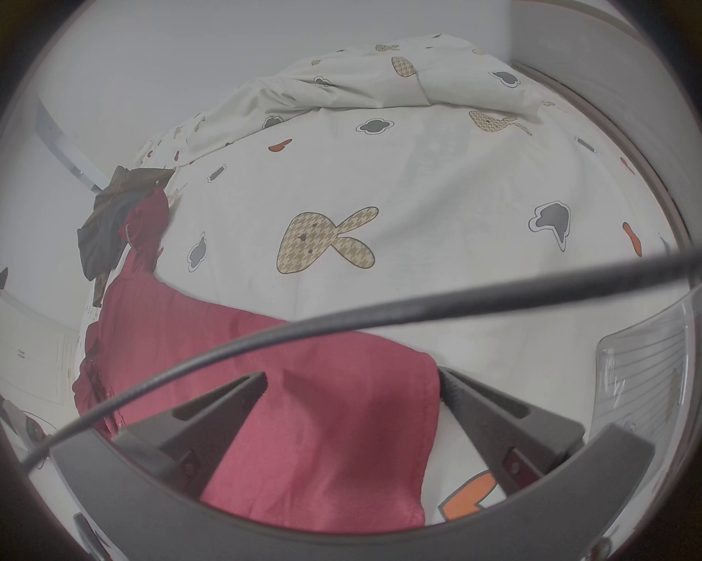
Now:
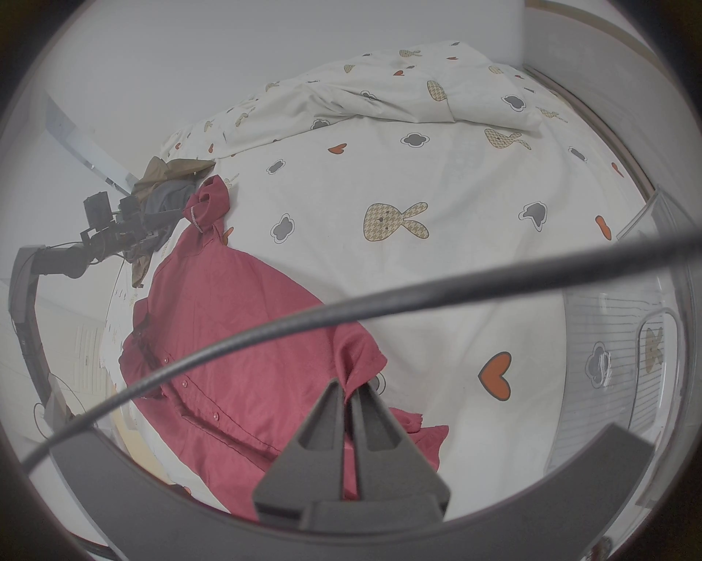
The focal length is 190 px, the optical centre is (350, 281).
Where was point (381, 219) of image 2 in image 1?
[303, 237]
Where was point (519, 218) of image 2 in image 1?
[531, 229]
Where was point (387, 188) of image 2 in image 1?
[322, 190]
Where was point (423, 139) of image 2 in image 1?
[386, 125]
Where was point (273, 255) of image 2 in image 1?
[183, 288]
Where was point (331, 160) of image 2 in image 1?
[268, 160]
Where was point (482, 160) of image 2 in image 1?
[467, 145]
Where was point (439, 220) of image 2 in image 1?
[395, 235]
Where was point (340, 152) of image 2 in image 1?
[280, 149]
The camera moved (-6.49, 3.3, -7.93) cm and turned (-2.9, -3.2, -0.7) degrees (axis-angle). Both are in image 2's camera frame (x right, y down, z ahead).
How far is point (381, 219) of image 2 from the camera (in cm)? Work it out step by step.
Same point in image 1: (303, 237)
Lens distortion: small
With the camera's turn undone = (303, 237) rotated by (2.9, 3.2, 0.7) degrees = (314, 227)
Shift in x = 314 - 381 = -67 px
Pixels from centre = 314 - 350 = -36 px
Depth = (focal length * move right - pixels from centre * move ahead) / shift = (190 * (-6.49) - (-36) * (-7.93)) / (-67) = (-1233.1 - 285.48) / (-67) = -1518.58 / (-67) = 22.7 cm
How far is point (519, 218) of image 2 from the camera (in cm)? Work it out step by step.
Same point in image 1: (531, 229)
Lens distortion: too large to triangulate
Depth ~ 16.9 cm
